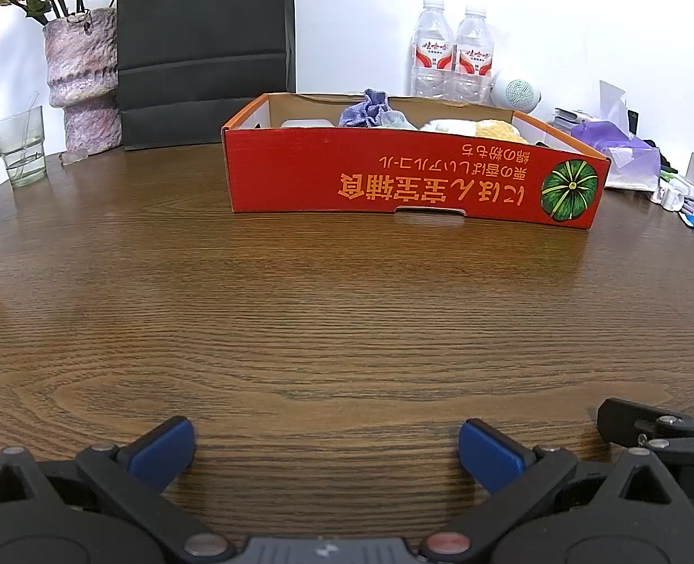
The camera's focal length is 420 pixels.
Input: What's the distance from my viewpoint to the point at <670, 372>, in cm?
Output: It's roughly 18.3cm from the lens.
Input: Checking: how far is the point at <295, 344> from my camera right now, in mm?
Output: It's roughly 196mm from the lens.
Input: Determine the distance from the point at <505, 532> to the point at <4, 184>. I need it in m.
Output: They're about 0.731m apart.
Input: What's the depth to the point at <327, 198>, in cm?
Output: Maybe 31.7cm.
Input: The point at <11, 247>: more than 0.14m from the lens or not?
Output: Yes.
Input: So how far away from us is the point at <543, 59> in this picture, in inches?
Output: It's 22.8in away.
